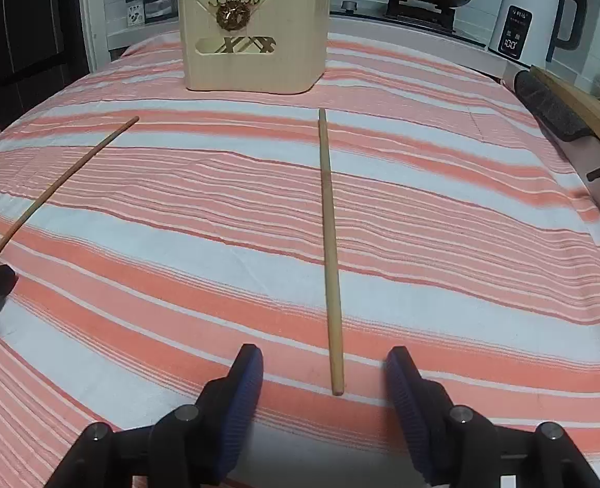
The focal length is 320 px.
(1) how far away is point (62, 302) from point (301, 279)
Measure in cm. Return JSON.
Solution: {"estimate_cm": 13.3}
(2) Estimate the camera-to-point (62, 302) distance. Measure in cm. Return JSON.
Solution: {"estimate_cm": 13.7}
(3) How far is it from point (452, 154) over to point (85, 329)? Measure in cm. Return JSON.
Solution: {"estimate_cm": 28.4}
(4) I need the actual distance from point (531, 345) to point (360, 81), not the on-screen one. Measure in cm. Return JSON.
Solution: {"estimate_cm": 35.0}
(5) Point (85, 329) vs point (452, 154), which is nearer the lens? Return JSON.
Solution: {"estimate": "point (85, 329)"}
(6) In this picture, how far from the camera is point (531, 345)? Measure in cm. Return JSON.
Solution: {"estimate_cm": 12.1}
